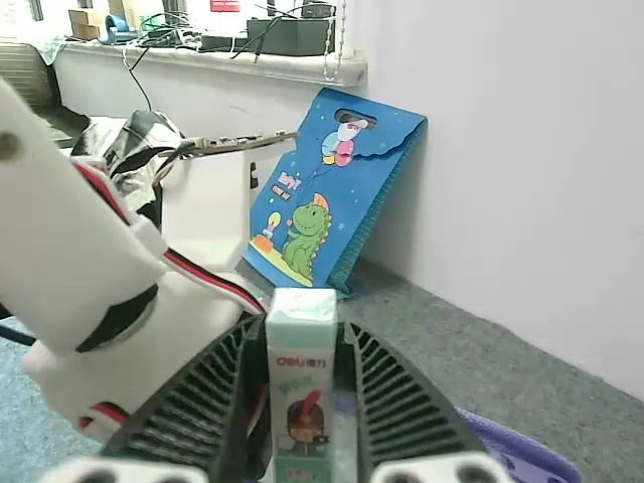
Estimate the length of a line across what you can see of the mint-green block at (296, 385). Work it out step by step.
Real span ≈ 1.7 cm
Endpoints: (270, 385), (332, 385)
Span in the image = 332 - 270 = 62 px
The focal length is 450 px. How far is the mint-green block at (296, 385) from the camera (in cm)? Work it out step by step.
Depth = focal length · real span / span in the image = 450 · 1.7 / 62 = 12.3 cm
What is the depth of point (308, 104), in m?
0.745
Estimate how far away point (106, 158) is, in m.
0.870
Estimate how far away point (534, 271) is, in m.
0.476
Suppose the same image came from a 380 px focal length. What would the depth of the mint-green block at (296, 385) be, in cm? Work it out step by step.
Depth = focal length · real span / span in the image = 380 · 1.7 / 62 = 10.4 cm
